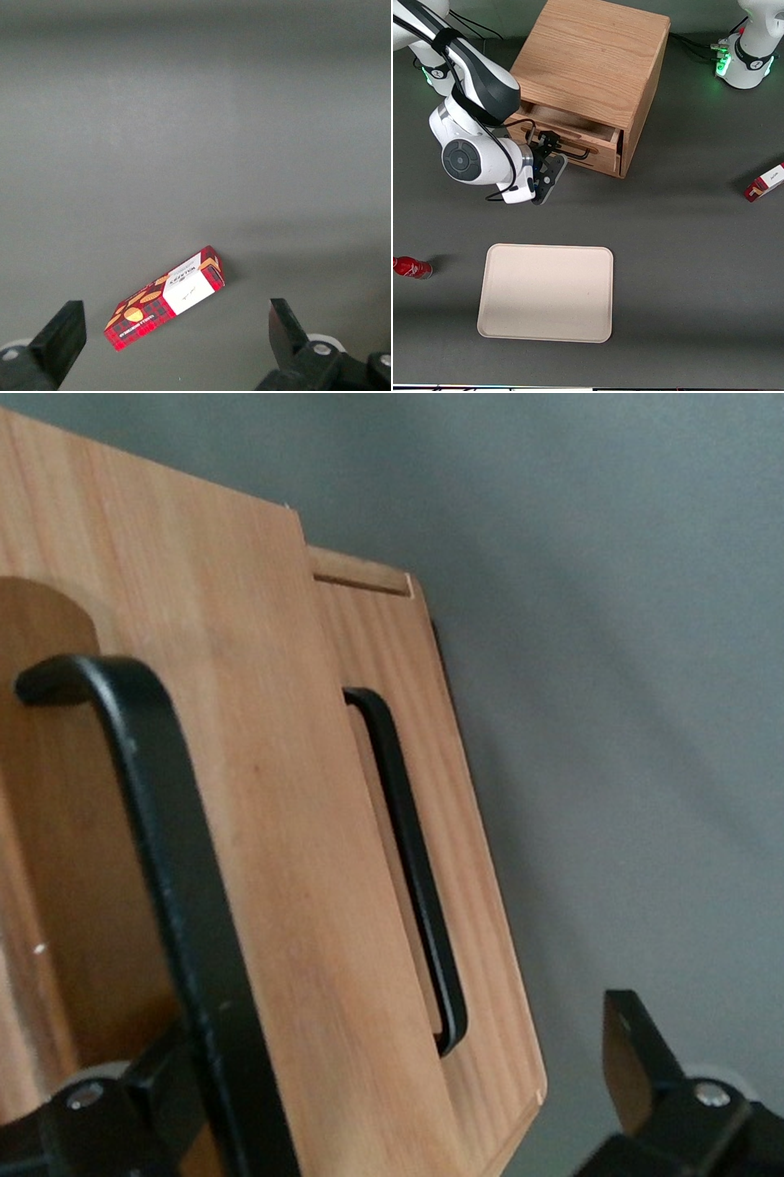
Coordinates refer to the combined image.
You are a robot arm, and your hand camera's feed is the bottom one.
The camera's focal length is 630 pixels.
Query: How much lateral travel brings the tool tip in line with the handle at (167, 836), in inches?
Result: 1.5in left
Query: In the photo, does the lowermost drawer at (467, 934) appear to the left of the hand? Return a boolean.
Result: false
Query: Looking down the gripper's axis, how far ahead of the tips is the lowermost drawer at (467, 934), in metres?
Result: about 0.179m
